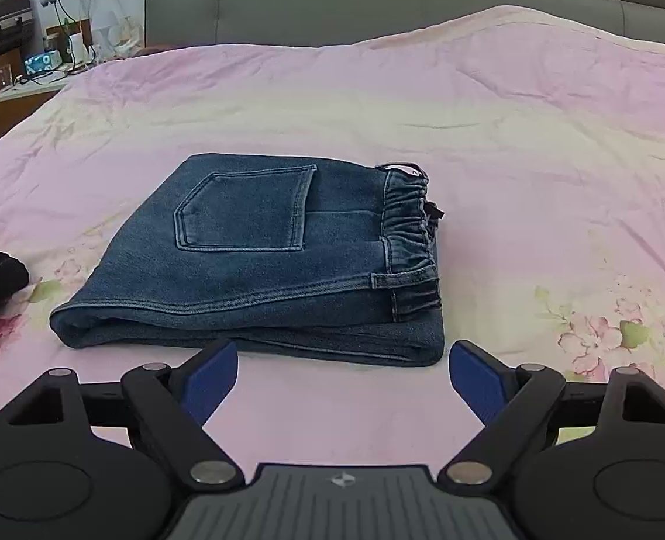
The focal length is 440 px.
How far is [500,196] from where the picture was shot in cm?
50.3

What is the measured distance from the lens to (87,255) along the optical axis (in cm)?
41.5

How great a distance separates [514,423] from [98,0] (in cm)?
190.1

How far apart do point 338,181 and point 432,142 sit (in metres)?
0.252

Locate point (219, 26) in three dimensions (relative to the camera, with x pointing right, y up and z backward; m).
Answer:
(-0.352, 0.735, -1.147)

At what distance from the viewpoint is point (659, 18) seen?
909mm

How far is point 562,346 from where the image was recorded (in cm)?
32.9

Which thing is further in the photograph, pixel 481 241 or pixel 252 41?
pixel 252 41

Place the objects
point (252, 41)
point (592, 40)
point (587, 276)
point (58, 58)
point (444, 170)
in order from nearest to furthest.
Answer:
1. point (587, 276)
2. point (444, 170)
3. point (592, 40)
4. point (252, 41)
5. point (58, 58)

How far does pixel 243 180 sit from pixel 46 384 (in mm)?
367

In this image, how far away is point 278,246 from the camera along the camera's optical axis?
364 mm

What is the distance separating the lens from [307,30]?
1.101 m

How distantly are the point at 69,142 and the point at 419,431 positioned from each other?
0.718 m

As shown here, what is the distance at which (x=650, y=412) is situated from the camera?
75 millimetres

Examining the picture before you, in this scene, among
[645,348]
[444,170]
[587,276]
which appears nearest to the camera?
[645,348]

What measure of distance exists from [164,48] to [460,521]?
146.0 centimetres

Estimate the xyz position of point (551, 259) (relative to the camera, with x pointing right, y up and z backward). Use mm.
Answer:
(228, 8, -415)

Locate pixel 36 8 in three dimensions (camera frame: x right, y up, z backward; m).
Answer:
(-1.322, 1.118, -1.323)

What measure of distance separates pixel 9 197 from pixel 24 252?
0.548ft

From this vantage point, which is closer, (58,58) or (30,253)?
(30,253)

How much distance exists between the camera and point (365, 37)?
107.8cm

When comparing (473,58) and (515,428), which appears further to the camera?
(473,58)

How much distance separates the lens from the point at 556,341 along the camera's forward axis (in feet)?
1.092
